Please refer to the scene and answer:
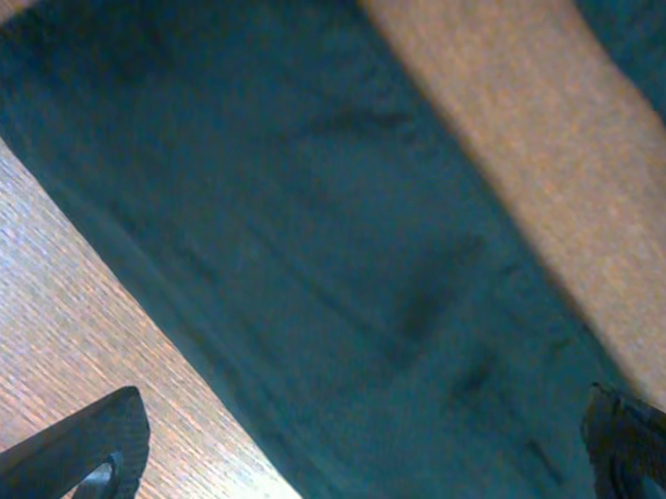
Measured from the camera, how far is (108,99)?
0.187 metres

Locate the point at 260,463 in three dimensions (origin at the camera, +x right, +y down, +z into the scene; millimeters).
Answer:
(-33, 98, 207)

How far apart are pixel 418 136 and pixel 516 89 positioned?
57mm

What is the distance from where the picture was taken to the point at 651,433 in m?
0.069

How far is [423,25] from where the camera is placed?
20.4cm

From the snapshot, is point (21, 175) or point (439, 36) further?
point (439, 36)

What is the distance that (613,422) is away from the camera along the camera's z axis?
8.1 centimetres

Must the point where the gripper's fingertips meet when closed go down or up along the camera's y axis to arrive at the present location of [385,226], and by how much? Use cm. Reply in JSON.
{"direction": "up", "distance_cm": 4.4}

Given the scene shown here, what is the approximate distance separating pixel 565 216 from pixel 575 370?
8.0 centimetres

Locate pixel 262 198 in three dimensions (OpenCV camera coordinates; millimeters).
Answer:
(-30, -22, 198)

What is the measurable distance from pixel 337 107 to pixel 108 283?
12.2 centimetres

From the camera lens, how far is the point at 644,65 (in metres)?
0.217

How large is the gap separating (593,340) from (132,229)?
23.0 centimetres

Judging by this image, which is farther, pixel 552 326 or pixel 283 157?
pixel 552 326

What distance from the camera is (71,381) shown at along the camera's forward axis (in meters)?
0.193

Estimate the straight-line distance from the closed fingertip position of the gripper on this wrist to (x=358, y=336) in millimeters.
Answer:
113

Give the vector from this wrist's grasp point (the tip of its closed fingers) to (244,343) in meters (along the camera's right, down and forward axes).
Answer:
(-0.045, 0.007, 0.106)

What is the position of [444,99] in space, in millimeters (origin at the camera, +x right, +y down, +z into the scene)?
(53, -71, 208)

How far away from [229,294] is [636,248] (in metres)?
0.210

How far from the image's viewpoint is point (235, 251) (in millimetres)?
198

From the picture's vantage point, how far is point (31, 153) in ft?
0.607

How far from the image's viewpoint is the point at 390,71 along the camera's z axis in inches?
7.99

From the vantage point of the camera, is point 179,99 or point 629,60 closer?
point 179,99

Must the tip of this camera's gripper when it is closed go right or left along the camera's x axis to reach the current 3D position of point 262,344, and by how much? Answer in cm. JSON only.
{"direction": "left", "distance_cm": 3.7}

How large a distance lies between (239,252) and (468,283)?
10.7cm
